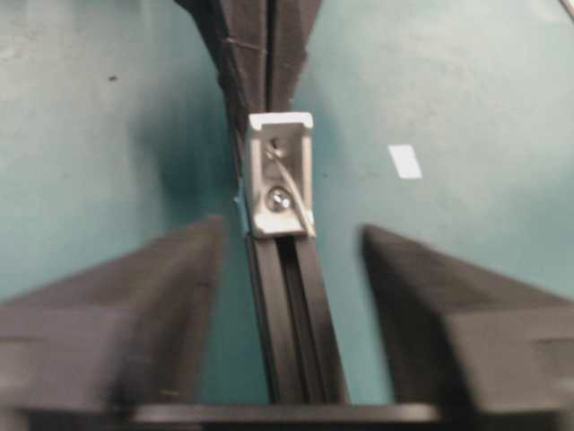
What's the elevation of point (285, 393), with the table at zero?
1.4 in
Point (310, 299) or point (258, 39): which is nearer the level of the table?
point (310, 299)
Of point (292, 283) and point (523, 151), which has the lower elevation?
point (523, 151)
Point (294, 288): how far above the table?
1.3 in
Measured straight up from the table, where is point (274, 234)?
1.5 in
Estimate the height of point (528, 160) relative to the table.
0.0 in
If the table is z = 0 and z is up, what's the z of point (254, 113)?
2.3 in
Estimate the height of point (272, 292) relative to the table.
1.4 in
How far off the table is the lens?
7.4 in
